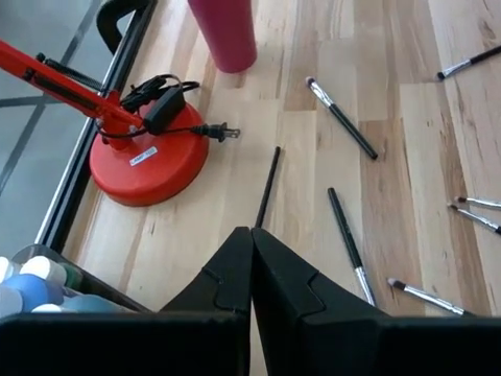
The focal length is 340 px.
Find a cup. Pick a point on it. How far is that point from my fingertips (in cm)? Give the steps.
Where the fingertips would meet: pixel (251, 250), depth ~ 11.0 cm
Cup: pixel (225, 32), depth ~ 40.0 cm
Ahead = object depth - fingertip depth = 40.0 - 11.0 = 29.0 cm
Right of the fingertips ~ -0.3 cm
Down from the fingertips ~ -20.6 cm
Straight-line distance = sqrt(ahead**2 + right**2 + down**2) = sqrt(29.0**2 + (-0.3)**2 + (-20.6)**2) = 35.6 cm
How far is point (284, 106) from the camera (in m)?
0.40
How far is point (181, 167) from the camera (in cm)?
36.7
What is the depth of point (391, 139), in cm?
34.2
